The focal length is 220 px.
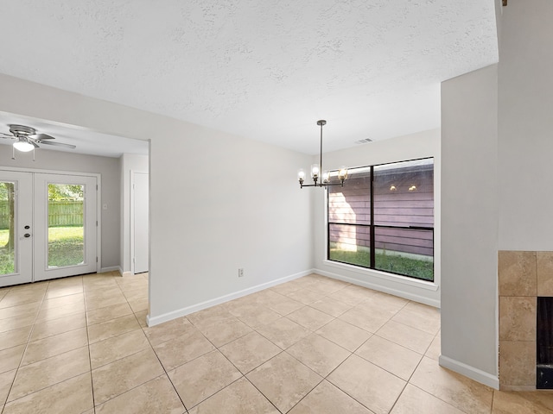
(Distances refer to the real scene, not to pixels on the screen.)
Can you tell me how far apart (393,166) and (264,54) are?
313 cm

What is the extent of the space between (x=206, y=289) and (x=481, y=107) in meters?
3.79

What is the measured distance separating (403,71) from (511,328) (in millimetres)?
2407

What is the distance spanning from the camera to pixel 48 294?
374 centimetres

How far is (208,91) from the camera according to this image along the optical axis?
2309 mm

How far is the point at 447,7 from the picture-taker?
1311 millimetres

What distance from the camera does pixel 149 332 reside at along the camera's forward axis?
2648 millimetres

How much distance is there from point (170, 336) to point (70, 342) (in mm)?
1040

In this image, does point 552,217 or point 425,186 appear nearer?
point 552,217

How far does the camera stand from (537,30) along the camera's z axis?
1.94 metres

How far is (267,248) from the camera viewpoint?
411 cm

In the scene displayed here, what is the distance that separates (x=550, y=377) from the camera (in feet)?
6.05

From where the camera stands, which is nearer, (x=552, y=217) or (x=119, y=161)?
(x=552, y=217)

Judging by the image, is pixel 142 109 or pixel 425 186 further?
pixel 425 186

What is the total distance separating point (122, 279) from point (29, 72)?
390 cm

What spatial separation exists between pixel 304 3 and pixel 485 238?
2.27m

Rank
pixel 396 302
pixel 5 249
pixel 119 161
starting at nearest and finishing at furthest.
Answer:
pixel 396 302 → pixel 5 249 → pixel 119 161

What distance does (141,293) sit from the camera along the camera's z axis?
3.82 m

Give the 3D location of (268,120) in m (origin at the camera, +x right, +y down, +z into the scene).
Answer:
(-0.11, -1.20, 3.04)

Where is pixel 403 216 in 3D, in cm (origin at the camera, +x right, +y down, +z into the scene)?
(222, 17, 382)

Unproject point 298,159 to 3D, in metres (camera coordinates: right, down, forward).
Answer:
(0.47, -1.03, 4.73)

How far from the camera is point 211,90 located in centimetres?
229

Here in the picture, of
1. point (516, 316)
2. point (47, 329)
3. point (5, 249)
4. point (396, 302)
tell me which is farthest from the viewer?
point (5, 249)
